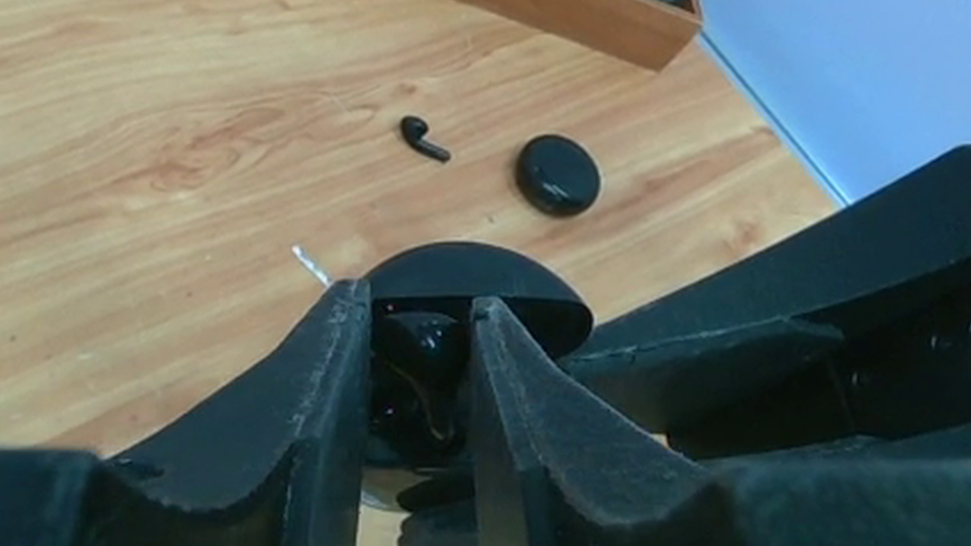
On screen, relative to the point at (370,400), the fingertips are higher.
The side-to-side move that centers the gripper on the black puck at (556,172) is 6.9 cm right.
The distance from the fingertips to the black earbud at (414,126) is 33.0 cm.
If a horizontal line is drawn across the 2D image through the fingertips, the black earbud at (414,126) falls above it.
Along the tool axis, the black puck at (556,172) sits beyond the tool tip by 24.5 cm.
